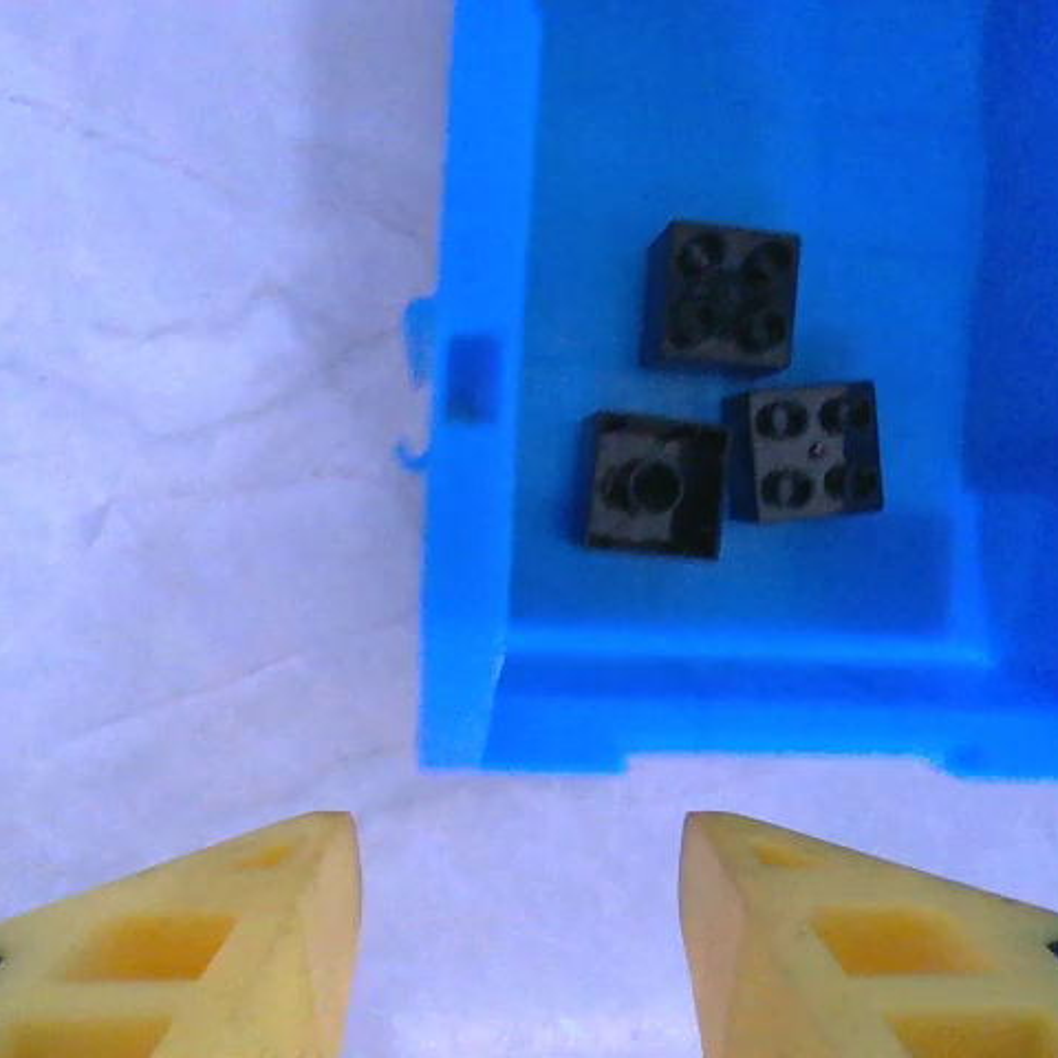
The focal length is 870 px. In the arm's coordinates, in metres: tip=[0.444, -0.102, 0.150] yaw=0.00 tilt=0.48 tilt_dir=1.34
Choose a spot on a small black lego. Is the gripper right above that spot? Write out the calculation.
Small black lego: pixel (812, 457)
Where the gripper would land: (479, 747)
Offset right in the image ≈ 0.083 m
Offset up in the image ≈ 0.054 m
Image right, in the arm's axes = (cos(yaw), sin(yaw)) = (cos(0.00), sin(0.00)) = (1.000, 0.000)
Image up, in the arm's axes = (-sin(yaw), cos(yaw)) = (0.000, 1.000)
Move = offset right × image right + offset up × image up = 0.083 × (1.000, 0.000) + 0.054 × (0.000, 1.000) = (0.083, 0.054) m
Goal = tip + move = (0.444, -0.102) + (0.083, 0.054) = (0.527, -0.048) m
Length of the move = √(0.083² + 0.054²) = 0.099 m
Lined up (within 0.02 m)? 0.099 ≥ 0.02, so no
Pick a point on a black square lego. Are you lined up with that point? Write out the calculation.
Black square lego: pixel (660, 468)
Where the gripper would land: (479, 747)
Offset right in the image ≈ 0.045 m
Offset up in the image ≈ 0.051 m
Image right, in the arm's axes = (cos(yaw), sin(yaw)) = (cos(0.00), sin(0.00)) = (1.000, 0.000)
Image up, in the arm's axes = (-sin(yaw), cos(yaw)) = (0.000, 1.000)
Move = offset right × image right + offset up × image up = 0.045 × (1.000, 0.000) + 0.051 × (0.000, 1.000) = (0.045, 0.051) m
Goal = tip + move = (0.444, -0.102) + (0.045, 0.051) = (0.489, -0.051) m
Length of the move = √(0.045² + 0.051²) = 0.068 m
Lined up (within 0.02 m)? 0.068 ≥ 0.02, so no
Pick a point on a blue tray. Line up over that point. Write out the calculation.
Blue tray: pixel (997, 175)
Where the gripper would land: (479, 747)
Offset right in the image ≈ 0.138 m
Offset up in the image ≈ 0.128 m
Image right, in the arm's axes = (cos(yaw), sin(yaw)) = (cos(0.00), sin(0.00)) = (1.000, 0.000)
Image up, in the arm's axes = (-sin(yaw), cos(yaw)) = (0.000, 1.000)
Move = offset right × image right + offset up × image up = 0.138 × (1.000, 0.000) + 0.128 × (0.000, 1.000) = (0.138, 0.128) m
Goal = tip + move = (0.444, -0.102) + (0.138, 0.128) = (0.582, 0.026) m
Length of the move = √(0.138² + 0.128²) = 0.188 m
Already lined up (within 0.02 m)? 0.188 ≥ 0.02, so no
